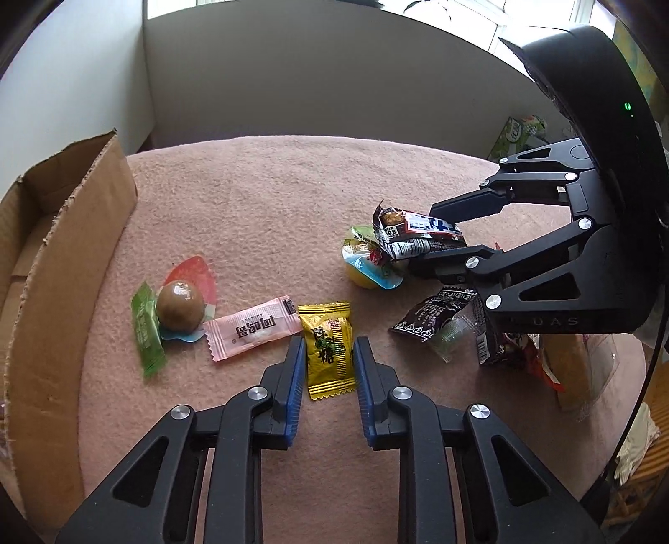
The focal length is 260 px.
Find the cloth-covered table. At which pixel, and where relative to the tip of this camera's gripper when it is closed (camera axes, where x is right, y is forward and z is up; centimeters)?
(271, 201), offset (-4.1, 4.3, 8.9)

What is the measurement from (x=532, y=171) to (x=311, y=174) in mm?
166

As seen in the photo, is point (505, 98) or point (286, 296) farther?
point (505, 98)

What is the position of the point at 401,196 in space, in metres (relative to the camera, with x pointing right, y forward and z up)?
(0.058, 0.199, 0.067)

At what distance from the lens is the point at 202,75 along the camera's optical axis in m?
0.409

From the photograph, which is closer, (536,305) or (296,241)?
(536,305)

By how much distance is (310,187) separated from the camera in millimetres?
187

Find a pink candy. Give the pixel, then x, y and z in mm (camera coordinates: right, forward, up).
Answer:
[251,330], at (-38, 120, -25)

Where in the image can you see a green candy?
[146, 335]

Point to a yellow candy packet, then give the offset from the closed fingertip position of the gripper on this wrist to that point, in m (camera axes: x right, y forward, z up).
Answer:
(328,347), offset (0.000, -0.012, 0.002)

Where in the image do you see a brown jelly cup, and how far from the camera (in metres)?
[181, 309], 0.111 metres

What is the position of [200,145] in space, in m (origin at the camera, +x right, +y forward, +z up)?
(-0.126, 0.204, 0.129)

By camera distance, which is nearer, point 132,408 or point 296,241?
point 132,408

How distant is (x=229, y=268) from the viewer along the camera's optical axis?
0.461 ft

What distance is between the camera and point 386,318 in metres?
0.139

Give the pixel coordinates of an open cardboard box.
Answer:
(62, 259)

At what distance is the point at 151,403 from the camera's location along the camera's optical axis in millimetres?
92

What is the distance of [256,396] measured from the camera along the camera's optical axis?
0.076 meters

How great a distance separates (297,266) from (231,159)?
12.6 cm

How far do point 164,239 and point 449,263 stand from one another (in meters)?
0.176

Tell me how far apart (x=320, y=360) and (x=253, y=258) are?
7.1 cm

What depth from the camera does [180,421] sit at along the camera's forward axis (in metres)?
0.060

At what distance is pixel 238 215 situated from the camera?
16.2cm
